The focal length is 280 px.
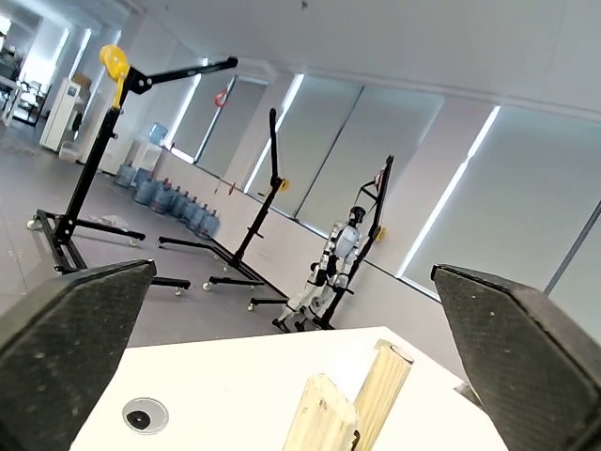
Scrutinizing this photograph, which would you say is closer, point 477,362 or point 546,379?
point 546,379

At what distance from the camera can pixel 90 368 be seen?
2.60 inches

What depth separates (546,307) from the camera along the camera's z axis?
6.0 cm

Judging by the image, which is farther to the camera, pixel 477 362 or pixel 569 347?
pixel 477 362

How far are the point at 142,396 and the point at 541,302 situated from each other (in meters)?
0.480

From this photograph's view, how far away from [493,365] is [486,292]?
0.056 feet

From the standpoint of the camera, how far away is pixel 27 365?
0.047 metres

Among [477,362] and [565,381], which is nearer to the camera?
[565,381]

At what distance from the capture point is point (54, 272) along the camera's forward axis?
1856 mm

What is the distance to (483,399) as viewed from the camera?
7.2cm

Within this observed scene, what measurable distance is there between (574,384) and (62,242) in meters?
2.641

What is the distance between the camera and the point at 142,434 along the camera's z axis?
13.90 inches

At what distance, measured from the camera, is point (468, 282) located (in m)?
0.079

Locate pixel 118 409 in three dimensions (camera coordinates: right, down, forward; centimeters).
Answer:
(-23.4, 21.0, 36.9)

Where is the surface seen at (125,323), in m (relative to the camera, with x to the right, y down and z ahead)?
(-0.049, 0.022, 0.081)

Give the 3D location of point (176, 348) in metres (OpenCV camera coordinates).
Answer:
(-0.230, 0.188, 0.529)

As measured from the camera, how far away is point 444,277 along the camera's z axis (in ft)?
0.298

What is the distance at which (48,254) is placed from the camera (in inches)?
78.83

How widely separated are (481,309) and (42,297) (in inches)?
3.92
